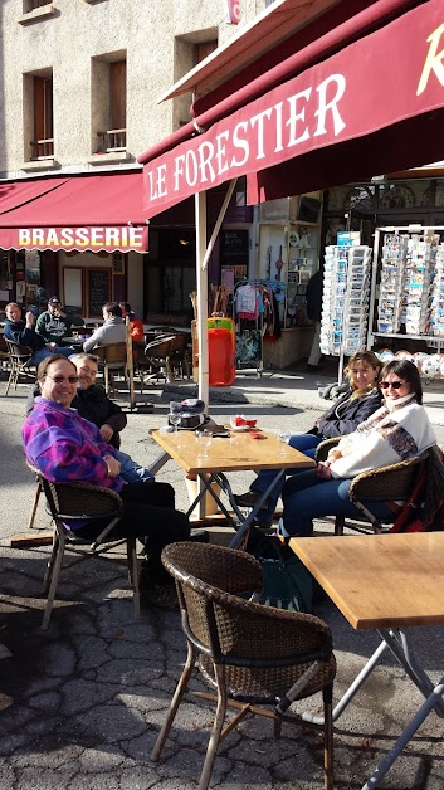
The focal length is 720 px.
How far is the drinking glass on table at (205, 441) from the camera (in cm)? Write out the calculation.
Edges: (204, 429), (207, 458)
True size ~ 18.4 cm
Size in pixels = sqrt((207 - 204)**2 + (458 - 429)**2) = 29 px
Depth = focal length * true size / size in pixels = 720 * 18.4 / 29 = 456.8 cm
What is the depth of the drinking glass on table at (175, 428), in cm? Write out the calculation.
Edges: (179, 413), (176, 444)
True size ~ 21.5 cm
Size in pixels = sqrt((179 - 176)**2 + (444 - 413)**2) = 31 px
Depth = focal length * true size / size in pixels = 720 * 21.5 / 31 = 499.4 cm
